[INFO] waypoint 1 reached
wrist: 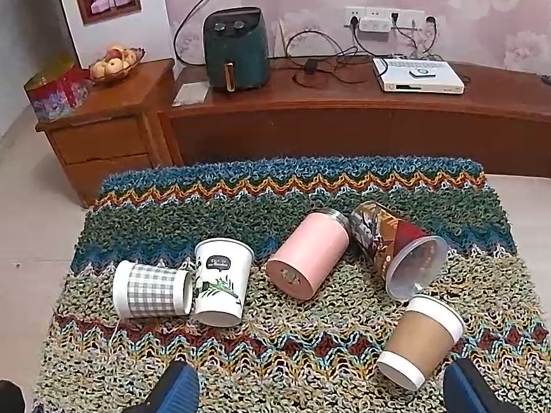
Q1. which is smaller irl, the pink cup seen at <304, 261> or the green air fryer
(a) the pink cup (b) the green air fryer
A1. (a)

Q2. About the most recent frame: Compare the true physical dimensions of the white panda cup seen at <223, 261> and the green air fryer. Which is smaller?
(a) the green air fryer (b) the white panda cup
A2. (b)

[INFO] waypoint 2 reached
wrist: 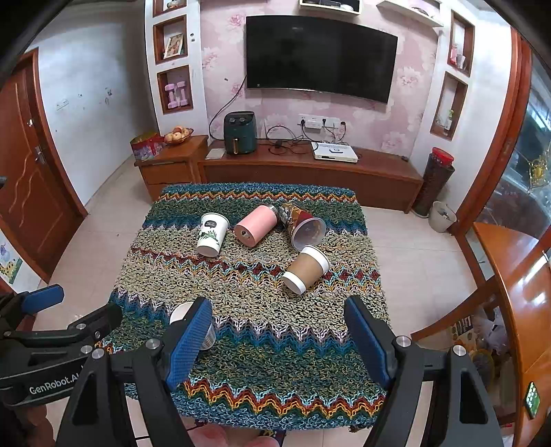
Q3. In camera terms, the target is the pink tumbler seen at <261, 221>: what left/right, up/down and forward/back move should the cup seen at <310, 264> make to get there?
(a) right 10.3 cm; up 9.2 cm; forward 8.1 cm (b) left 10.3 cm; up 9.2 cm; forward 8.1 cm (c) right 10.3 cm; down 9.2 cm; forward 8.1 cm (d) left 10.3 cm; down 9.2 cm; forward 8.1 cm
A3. (b)

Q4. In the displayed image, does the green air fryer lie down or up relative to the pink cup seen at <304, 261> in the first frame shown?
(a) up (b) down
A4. (a)

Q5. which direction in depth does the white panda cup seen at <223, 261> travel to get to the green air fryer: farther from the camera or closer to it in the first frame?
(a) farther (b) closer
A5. (a)

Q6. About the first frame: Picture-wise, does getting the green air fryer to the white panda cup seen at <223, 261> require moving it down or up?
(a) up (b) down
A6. (b)

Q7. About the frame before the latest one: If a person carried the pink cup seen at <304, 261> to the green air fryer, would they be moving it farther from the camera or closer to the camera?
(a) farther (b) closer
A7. (a)

